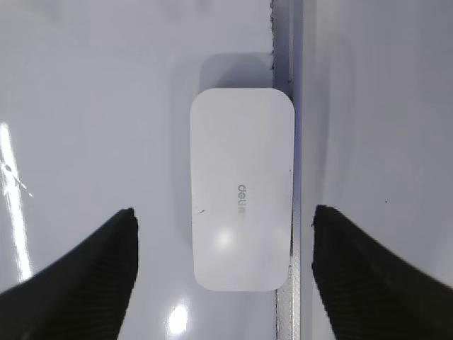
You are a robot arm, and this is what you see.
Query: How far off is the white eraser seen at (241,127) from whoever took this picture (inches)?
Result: 8.1
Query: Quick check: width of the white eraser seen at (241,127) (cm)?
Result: 6.1
